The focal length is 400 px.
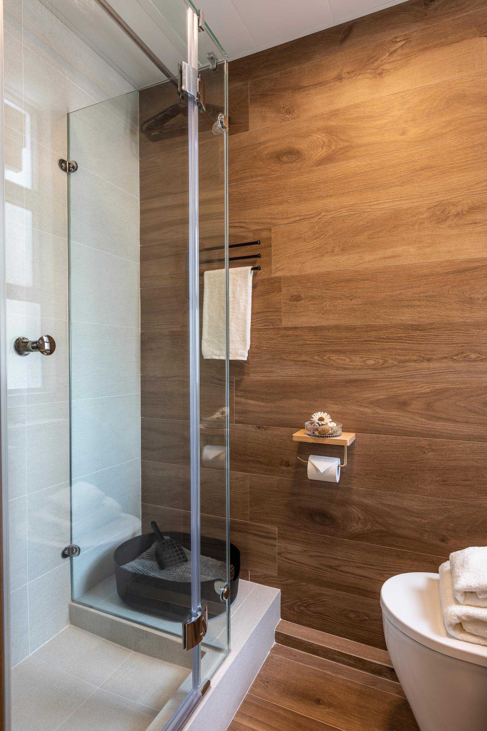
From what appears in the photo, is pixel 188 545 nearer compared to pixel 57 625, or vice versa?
pixel 57 625

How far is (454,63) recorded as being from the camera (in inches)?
57.5

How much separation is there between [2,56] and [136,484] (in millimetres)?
935

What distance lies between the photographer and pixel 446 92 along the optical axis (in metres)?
1.47

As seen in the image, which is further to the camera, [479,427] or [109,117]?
[479,427]

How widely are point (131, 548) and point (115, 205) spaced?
90 centimetres

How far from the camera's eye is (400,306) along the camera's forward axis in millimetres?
1548

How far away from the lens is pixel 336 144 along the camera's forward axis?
1.65m

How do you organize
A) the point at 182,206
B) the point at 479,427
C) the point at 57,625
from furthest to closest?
the point at 479,427
the point at 182,206
the point at 57,625

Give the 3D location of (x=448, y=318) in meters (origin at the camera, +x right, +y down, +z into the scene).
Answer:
(0.75, -0.17, 1.48)

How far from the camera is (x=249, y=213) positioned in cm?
183

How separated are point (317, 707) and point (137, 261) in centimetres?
156

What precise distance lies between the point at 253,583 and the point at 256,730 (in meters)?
0.58

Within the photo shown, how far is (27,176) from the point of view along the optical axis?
790mm

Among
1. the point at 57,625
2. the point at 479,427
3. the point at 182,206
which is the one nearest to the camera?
the point at 57,625

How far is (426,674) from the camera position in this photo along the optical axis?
108cm

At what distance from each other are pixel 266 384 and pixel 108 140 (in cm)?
111

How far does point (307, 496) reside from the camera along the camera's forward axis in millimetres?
1716

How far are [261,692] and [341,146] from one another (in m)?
2.09

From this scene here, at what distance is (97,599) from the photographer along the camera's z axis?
40.0 inches

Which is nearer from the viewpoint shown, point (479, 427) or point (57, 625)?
point (57, 625)

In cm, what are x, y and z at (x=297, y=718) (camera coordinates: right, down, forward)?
(18, 116, 132)

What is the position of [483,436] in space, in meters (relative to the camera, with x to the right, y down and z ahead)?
(0.85, 0.25, 1.43)
